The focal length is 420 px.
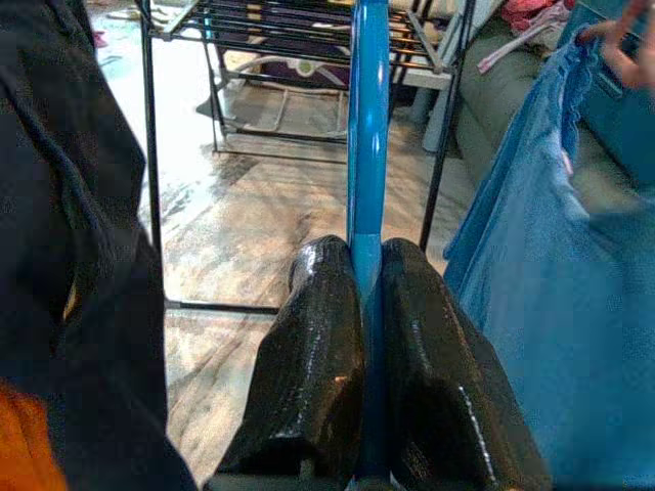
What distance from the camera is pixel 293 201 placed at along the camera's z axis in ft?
3.851

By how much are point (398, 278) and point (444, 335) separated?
0.054 ft

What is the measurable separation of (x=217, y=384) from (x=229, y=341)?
9.2 cm

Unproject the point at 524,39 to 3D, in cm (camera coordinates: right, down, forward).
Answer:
(53.1, -55.1, 112.1)

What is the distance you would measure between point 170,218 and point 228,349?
16.38 inches

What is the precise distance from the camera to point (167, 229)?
1042 mm

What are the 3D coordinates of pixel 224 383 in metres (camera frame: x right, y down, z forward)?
(-0.200, 0.271, 0.797)

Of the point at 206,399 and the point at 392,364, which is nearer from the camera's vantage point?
the point at 392,364

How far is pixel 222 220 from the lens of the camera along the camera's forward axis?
1.091m

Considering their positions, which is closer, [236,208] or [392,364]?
[392,364]

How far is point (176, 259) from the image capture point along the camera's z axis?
3.222 feet

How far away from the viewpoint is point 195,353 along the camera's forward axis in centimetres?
83.0

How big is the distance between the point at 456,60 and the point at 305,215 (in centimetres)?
54.3

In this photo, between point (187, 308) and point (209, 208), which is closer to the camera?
point (187, 308)

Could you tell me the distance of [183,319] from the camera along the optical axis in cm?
87.6

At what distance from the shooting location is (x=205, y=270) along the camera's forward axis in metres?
0.969

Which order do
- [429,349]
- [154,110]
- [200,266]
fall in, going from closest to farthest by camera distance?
[429,349] < [154,110] < [200,266]

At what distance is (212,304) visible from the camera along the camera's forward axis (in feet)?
2.846

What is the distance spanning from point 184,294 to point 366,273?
902mm

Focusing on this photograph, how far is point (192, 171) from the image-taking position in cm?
121.8

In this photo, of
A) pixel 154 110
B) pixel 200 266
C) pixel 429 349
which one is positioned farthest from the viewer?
pixel 200 266

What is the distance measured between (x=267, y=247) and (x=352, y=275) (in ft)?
3.196

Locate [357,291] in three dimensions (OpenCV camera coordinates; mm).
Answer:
(5, 9, 76)
